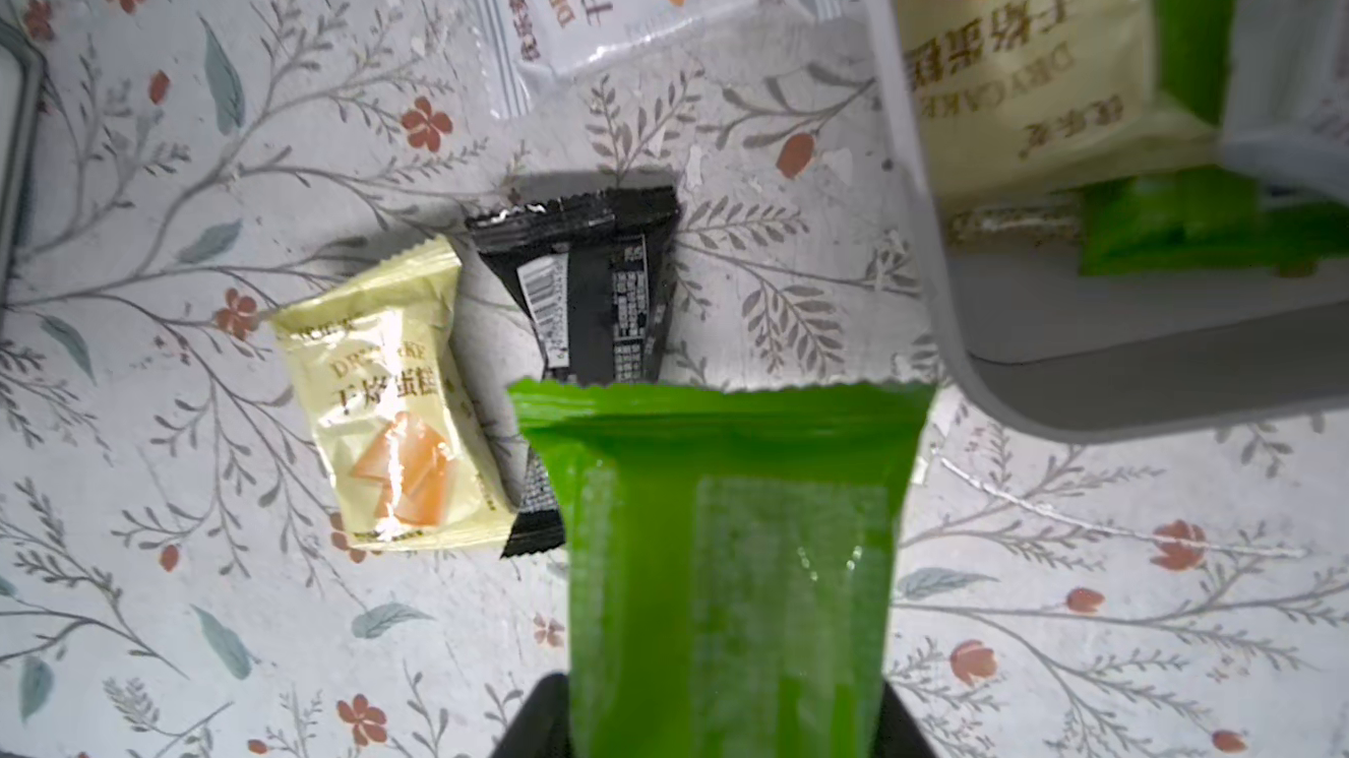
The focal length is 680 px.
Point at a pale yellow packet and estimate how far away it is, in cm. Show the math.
Position in the image: (368, 340)
Edge pixels: (359, 275), (455, 547)
Size in the image = √((455 − 359)² + (547 − 275)²) = 288 px
Real size ≈ 7.5 cm
Depth = focal length × real size ÷ size in the image = 680 × 7.5 ÷ 288 = 17.7 cm
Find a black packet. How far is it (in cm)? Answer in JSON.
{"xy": [571, 251], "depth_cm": 16.8}
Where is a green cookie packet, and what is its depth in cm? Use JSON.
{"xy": [741, 743], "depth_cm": 6.7}
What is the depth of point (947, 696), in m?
0.183
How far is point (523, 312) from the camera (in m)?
0.172
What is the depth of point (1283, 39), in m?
0.098
